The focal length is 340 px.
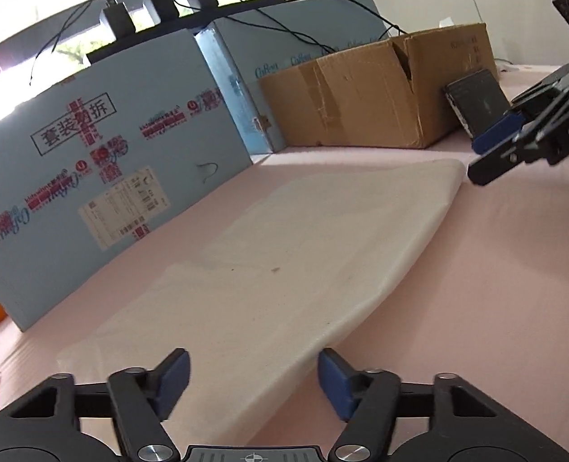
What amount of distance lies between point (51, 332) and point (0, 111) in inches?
130.91

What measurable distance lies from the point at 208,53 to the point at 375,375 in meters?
0.61

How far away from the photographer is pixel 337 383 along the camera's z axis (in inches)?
4.09

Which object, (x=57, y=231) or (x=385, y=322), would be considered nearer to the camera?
(x=385, y=322)

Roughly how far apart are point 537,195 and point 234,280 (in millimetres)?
260

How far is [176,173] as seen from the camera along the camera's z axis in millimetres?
501

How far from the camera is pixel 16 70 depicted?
2245mm

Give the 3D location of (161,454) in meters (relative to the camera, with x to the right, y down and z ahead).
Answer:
(-0.024, 0.045, 0.053)

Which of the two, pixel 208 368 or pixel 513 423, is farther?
pixel 208 368

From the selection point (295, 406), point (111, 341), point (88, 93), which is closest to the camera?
point (295, 406)

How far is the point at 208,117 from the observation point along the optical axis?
1.715 feet

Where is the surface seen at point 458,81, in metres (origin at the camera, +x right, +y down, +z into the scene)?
(0.219, -0.192, 0.351)

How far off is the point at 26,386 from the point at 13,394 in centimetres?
2.2

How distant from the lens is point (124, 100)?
0.43 meters

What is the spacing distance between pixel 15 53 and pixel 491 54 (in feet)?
12.33

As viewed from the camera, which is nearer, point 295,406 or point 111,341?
point 295,406

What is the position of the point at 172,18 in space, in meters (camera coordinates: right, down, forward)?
(-0.178, -0.373, 0.472)

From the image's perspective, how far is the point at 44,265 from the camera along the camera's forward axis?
382mm

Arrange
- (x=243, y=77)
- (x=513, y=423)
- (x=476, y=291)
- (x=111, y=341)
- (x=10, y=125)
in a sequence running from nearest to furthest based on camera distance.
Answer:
(x=513, y=423)
(x=476, y=291)
(x=111, y=341)
(x=10, y=125)
(x=243, y=77)

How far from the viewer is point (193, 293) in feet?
0.86

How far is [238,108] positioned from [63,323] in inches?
18.64

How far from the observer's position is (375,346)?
0.16 meters

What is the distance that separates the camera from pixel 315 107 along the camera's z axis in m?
0.49
